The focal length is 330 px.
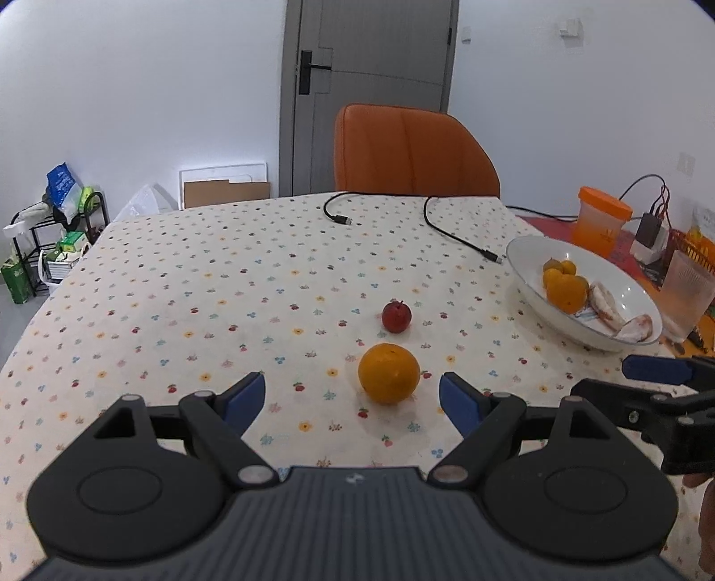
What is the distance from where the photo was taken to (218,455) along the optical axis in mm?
64

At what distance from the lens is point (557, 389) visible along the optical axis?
221 mm

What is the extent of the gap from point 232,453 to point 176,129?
175.3 centimetres

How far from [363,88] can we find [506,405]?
173.4 centimetres

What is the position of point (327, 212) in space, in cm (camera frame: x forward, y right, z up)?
(47.2, -3.9, 12.5)

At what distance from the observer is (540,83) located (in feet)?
3.005

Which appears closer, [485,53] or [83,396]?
[83,396]

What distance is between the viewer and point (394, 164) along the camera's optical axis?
2.188ft

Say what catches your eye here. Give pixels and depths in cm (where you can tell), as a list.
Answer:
- small red apple (397, 316): 26.2 cm
- clear glass (688, 291)
- orange chair (416, 152): 71.2 cm
- bowl (519, 268)

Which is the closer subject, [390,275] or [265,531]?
[265,531]

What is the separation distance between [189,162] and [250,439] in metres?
1.675

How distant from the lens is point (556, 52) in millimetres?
779

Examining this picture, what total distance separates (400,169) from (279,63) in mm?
1132

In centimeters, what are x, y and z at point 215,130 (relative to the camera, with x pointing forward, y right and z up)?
(139.3, -68.6, 83.0)

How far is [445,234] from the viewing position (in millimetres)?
438

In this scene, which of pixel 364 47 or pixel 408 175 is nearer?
pixel 408 175

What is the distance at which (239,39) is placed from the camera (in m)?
1.153

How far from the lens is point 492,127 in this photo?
1.266 m
